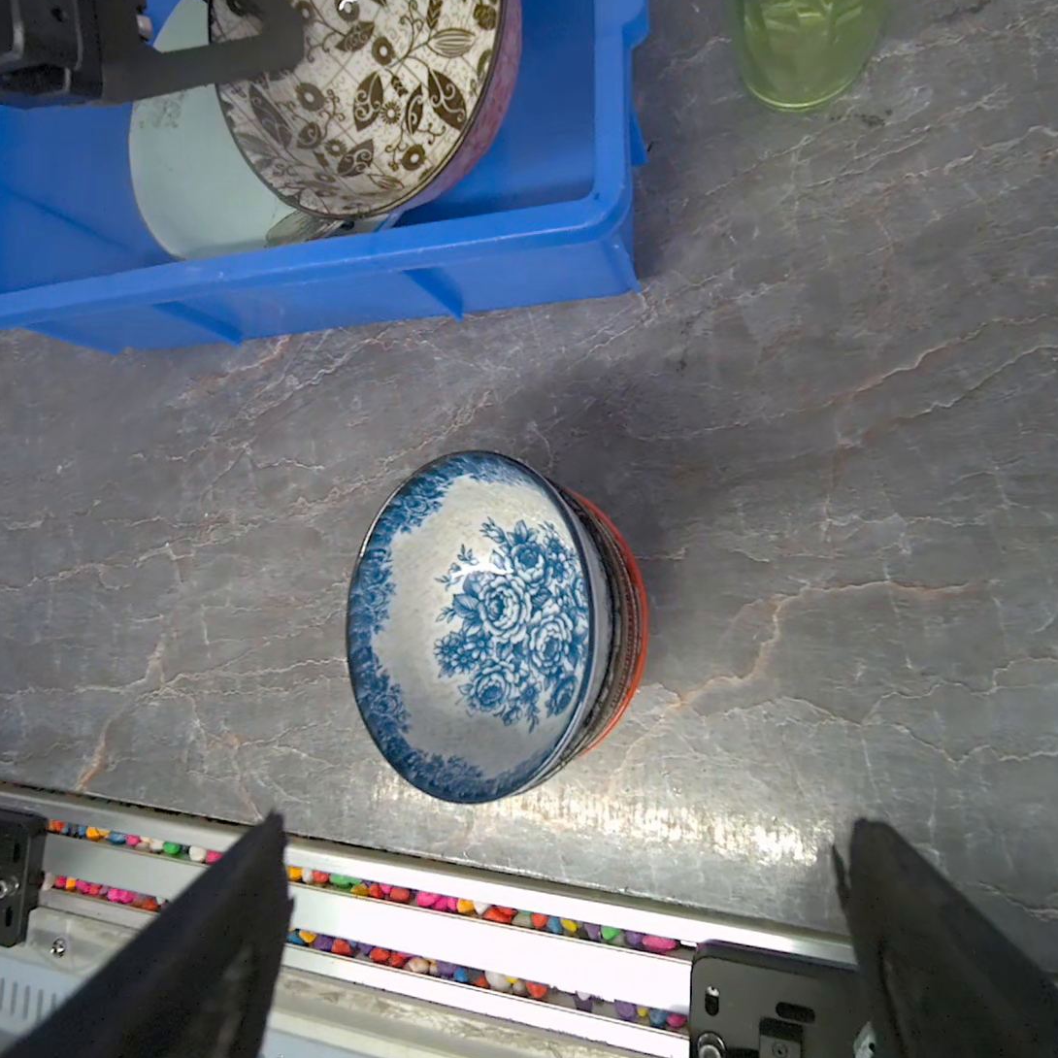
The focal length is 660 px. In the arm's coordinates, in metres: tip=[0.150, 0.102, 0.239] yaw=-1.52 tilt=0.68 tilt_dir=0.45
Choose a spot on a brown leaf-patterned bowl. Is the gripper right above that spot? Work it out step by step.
Brown leaf-patterned bowl: at (359, 130)
Spot straight below the gripper: (703, 676)
Offset right in the picture ≈ -0.117 m
Offset up in the picture ≈ 0.206 m
Picture right, in the arm's axes = (cos(yaw), sin(yaw)) = (cos(-1.52), sin(-1.52)) = (0.051, -0.999)
Picture up, in the arm's axes = (-sin(yaw), cos(yaw)) = (0.999, 0.051)
Move = offset right × picture right + offset up × picture up = -0.117 × (0.051, -0.999) + 0.206 × (0.999, 0.051) = (0.200, 0.127) m
Target = tip + move = (0.150, 0.102) + (0.200, 0.127) = (0.350, 0.229) m
Distance to move = √(0.200² + 0.127²) = 0.237 m
Lined up (within 0.02 m)? 0.237 ≥ 0.02, so no
